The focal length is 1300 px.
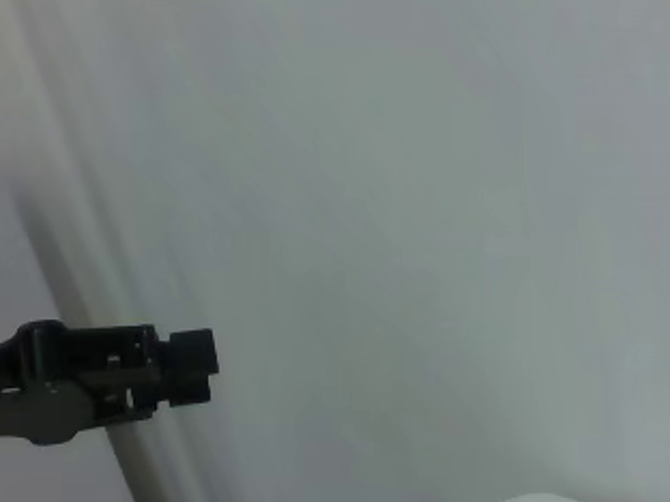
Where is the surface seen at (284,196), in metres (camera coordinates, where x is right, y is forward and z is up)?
(-0.041, 1.052, 0.044)

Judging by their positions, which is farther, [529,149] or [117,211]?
[117,211]

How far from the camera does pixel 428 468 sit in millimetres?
984

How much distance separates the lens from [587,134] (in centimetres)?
68.1

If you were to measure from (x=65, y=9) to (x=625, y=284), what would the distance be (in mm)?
874

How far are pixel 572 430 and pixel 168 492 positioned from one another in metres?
1.045

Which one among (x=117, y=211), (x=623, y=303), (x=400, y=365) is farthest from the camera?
(x=117, y=211)

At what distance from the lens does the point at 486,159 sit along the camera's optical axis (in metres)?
0.774

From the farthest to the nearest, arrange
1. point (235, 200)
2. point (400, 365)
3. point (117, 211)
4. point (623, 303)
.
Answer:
point (117, 211), point (235, 200), point (400, 365), point (623, 303)

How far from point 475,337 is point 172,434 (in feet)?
2.756

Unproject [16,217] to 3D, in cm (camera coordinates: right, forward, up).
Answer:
(-39.0, 159.6, 4.0)

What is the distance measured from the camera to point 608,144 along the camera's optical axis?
67.0cm

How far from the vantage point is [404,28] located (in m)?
0.808

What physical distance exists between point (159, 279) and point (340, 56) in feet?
1.971

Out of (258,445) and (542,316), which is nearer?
(542,316)

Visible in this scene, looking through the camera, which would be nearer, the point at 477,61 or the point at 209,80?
the point at 477,61

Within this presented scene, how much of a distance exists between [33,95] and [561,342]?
3.407 feet

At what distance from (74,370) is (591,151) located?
1.093 ft

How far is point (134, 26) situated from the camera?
4.048 ft

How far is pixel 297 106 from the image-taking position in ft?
3.205

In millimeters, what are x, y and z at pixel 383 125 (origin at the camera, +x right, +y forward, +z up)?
(32, 869, 83)

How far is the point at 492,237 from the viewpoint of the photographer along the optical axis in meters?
0.794

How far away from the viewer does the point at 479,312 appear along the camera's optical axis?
83.7 centimetres
